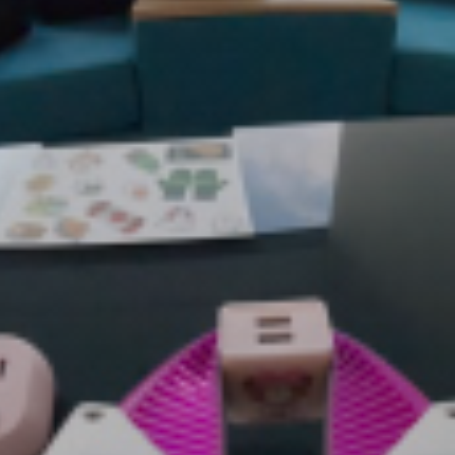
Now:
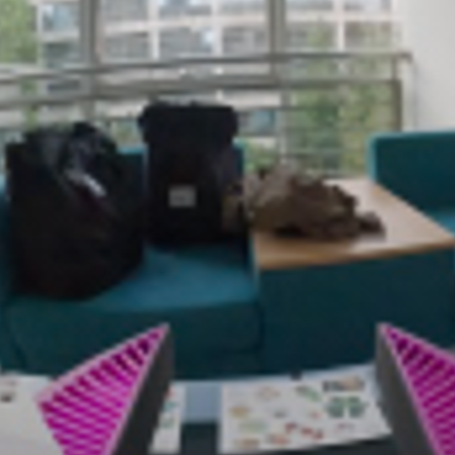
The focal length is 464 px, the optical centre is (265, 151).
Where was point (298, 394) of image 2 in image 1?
[129, 162]
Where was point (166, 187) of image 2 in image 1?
out of view
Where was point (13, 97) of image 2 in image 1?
out of view
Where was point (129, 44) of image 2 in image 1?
out of view
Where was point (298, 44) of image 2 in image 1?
out of view
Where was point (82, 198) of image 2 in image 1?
out of view
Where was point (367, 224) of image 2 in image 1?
out of view
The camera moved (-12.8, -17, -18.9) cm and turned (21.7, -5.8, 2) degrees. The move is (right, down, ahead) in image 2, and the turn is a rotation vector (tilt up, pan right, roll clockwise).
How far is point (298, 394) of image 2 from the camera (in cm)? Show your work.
In image 1: (129, 162)
Lens distortion: too large to triangulate
Depth ≈ 58.5 cm
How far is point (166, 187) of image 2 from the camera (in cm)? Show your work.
In image 1: out of view, so can't triangulate
Depth ≈ 135.3 cm
